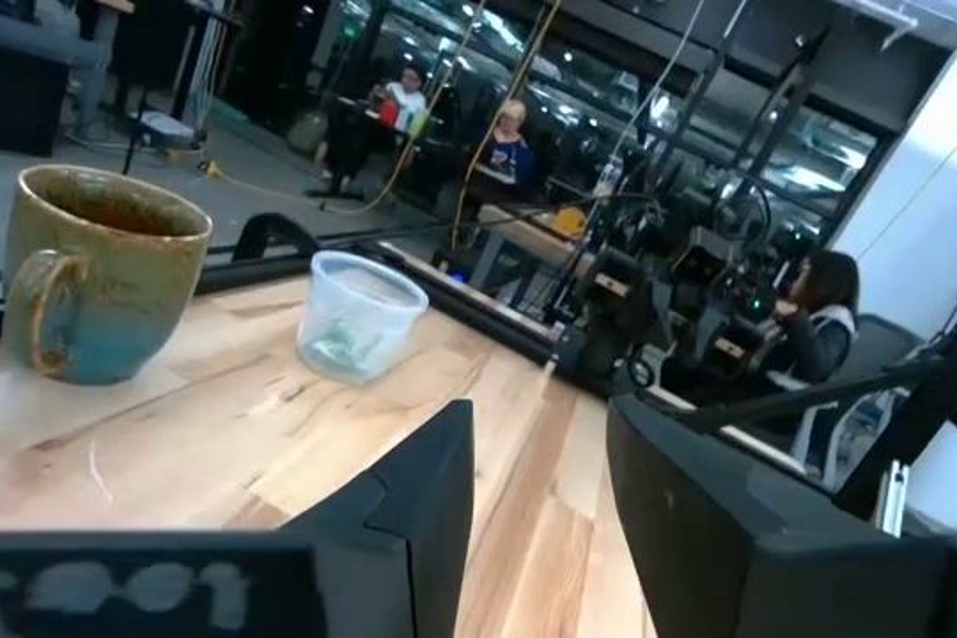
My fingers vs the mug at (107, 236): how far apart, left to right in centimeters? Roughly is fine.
It's 22 cm left.
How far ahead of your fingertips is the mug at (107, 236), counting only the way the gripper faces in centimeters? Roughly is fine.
Around 20 cm forward.
